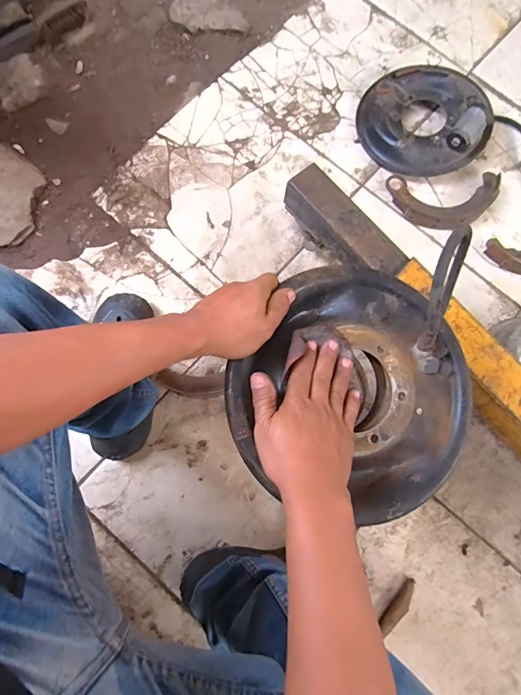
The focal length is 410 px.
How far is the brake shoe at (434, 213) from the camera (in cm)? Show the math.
Opposite edges: (385, 186), (500, 182)
Actual size across the view ≈ 24.1 cm
Apparent size = √((500 - 385)² + (186 - 182)²) = 115 px
Depth = focal length × actual size / apparent size = 410 × 24.1 / 115 = 85.9 cm
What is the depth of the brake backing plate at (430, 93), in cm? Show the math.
Opposite edges: (355, 121), (494, 121)
Actual size across the view ≈ 29.4 cm
Apparent size = 494 - 355 = 139 px
Depth = focal length × actual size / apparent size = 410 × 29.4 / 139 = 86.7 cm
